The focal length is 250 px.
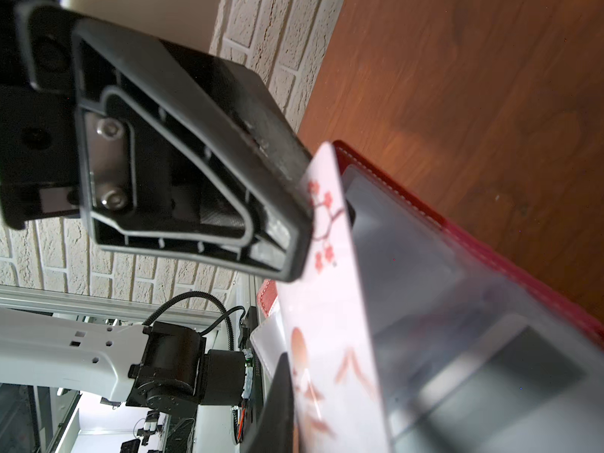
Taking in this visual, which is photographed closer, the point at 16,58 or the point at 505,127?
the point at 16,58

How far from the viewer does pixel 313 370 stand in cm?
6.2

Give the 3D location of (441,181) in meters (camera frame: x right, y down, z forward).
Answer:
(0.078, -0.024, 0.146)

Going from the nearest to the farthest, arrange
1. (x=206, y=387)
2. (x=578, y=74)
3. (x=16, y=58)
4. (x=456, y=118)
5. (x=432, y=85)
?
(x=16, y=58), (x=578, y=74), (x=456, y=118), (x=432, y=85), (x=206, y=387)

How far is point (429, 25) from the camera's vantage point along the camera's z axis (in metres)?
0.181

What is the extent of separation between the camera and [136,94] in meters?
0.066

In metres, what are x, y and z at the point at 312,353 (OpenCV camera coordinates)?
(0.002, 0.029, 0.063)

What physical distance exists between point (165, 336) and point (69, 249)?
17.23 inches

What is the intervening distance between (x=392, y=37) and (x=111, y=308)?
0.780m

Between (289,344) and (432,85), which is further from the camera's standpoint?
(432,85)

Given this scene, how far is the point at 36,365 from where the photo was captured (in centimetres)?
24.7

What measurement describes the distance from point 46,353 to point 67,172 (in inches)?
10.77

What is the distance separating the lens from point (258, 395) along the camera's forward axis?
325mm

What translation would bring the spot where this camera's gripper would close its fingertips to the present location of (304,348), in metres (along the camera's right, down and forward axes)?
(0.004, -0.019, -0.029)

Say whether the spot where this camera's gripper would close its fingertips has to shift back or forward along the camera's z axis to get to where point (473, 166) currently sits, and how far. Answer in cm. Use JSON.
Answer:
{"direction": "forward", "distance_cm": 3.4}

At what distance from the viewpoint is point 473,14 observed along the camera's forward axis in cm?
14.7

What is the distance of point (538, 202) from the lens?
0.330ft

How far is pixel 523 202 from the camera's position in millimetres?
105

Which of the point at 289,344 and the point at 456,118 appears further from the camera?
the point at 456,118

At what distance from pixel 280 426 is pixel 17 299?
2.757 feet

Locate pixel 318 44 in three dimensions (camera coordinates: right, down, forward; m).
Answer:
(0.029, -0.307, 0.454)

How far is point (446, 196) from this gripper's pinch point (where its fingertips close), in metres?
0.113

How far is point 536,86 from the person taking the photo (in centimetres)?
11.0

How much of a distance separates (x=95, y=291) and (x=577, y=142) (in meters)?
0.825

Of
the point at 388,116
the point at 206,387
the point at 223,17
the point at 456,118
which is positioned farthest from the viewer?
the point at 223,17

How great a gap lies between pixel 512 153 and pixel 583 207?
3.5cm

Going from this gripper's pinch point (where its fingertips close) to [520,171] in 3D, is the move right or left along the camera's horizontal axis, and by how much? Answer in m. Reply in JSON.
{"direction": "right", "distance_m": 0.095}
